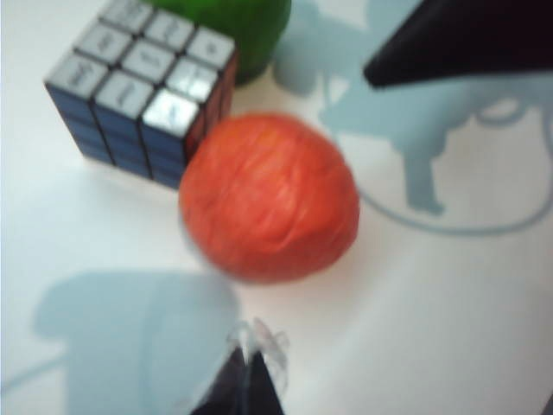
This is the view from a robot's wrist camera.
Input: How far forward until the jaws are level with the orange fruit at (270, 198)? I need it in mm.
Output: approx. 57 mm
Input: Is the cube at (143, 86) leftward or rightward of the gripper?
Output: left
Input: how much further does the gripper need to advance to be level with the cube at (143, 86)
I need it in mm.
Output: approx. 90 mm
